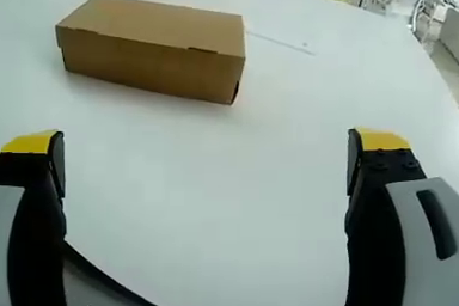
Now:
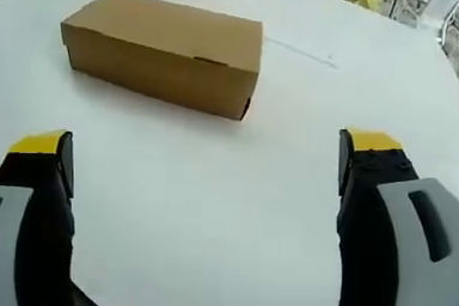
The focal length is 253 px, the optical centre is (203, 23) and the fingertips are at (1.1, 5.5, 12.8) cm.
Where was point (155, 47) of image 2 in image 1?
[150, 41]
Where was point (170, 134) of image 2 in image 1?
[163, 123]
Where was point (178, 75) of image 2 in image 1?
[170, 67]
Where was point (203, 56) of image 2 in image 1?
[195, 46]
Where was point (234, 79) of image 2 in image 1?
[223, 66]
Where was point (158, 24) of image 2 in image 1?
[148, 22]
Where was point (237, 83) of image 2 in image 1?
[226, 70]
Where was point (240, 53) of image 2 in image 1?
[227, 42]
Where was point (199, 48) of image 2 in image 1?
[188, 40]
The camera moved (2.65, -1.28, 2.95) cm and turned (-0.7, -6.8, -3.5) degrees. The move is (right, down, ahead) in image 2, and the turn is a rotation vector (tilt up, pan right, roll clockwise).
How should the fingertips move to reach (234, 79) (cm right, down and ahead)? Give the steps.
In image 1: (223, 66)
Lens distortion: small
Corrected for the turn = (223, 66) rotated by (0.7, 6.8, 3.5) degrees = (251, 66)
Shift in x = 251 - 234 = 17 px
Pixels from centre = 251 - 203 = 48 px
Depth = (focal length * move right - pixels from centre * move ahead) / shift = (253 * 2.65 - 48 * 2.95) / 17 = (670.45 - 141.6) / 17 = 528.85 / 17 = 31.1 cm
Right of the camera ≈ 4.0 cm
Down from the camera ≈ 7.0 cm
Offset = (right, down, depth) - fingertips = (4.0, 7.0, 31.1) - (1.1, 5.5, 12.8) = (2.9, 1.5, 18.3) cm
Between the fingers? no
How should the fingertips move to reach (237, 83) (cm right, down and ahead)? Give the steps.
In image 1: (226, 70)
Lens distortion: small
Corrected for the turn = (226, 70) rotated by (0.7, 6.8, 3.5) degrees = (254, 70)
Shift in x = 254 - 237 = 17 px
Pixels from centre = 254 - 203 = 51 px
Depth = (focal length * move right - pixels from centre * move ahead) / shift = (253 * 2.65 - 51 * 2.95) / 17 = (670.45 - 150.45) / 17 = 520 / 17 = 30.6 cm
Right of the camera ≈ 4.3 cm
Down from the camera ≈ 7.4 cm
Offset = (right, down, depth) - fingertips = (4.3, 7.4, 30.6) - (1.1, 5.5, 12.8) = (3.2, 1.9, 17.8) cm
Between the fingers? no
